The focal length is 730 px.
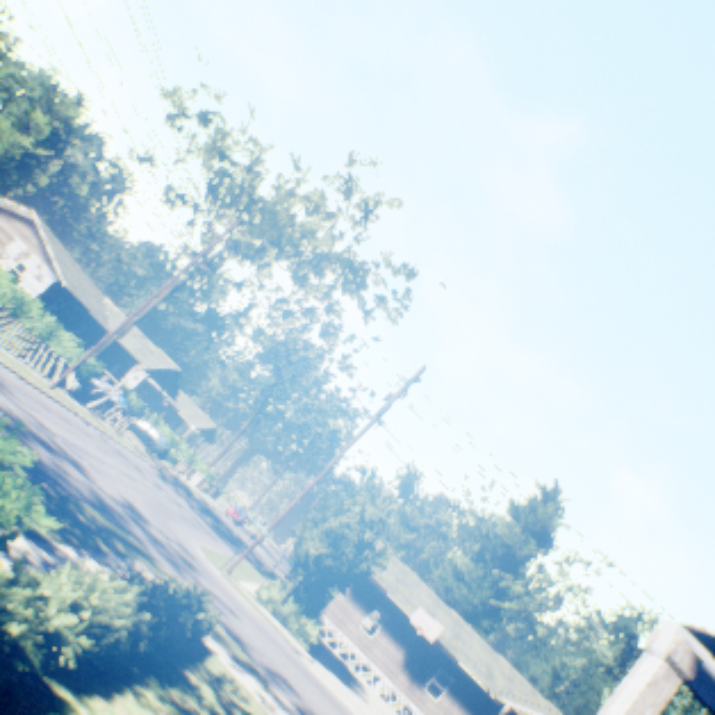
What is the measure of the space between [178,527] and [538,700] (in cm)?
2741

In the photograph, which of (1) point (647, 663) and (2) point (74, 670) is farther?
(2) point (74, 670)

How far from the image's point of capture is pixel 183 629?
12367 mm

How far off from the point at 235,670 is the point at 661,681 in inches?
452

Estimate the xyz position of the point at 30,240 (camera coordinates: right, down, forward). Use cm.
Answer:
(-2420, -857, 5494)

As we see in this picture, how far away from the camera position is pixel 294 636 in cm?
2975

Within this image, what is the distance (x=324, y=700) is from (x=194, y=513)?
22.0 m

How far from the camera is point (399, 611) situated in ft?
139

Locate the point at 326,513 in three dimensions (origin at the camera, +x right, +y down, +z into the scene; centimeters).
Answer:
(-127, 672, 3096)

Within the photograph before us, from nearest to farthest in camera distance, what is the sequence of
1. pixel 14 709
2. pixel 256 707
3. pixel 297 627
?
pixel 14 709
pixel 256 707
pixel 297 627

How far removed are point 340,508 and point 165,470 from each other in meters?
26.3

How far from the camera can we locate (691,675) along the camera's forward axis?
5.59m

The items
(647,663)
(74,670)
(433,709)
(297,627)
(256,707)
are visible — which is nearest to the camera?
(647,663)

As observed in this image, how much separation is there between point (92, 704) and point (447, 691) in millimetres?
37089

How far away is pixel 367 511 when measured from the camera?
30.8 metres

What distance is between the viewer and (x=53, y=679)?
7.82 meters

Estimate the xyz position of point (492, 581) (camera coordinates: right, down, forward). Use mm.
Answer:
(10155, 16843, 53770)

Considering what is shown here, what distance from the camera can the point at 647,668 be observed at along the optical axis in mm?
5621

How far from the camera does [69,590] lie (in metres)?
8.11

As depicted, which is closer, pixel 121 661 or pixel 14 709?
pixel 14 709

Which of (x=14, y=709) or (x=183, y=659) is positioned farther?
(x=183, y=659)

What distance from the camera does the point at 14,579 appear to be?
263 inches

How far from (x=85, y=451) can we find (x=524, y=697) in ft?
102
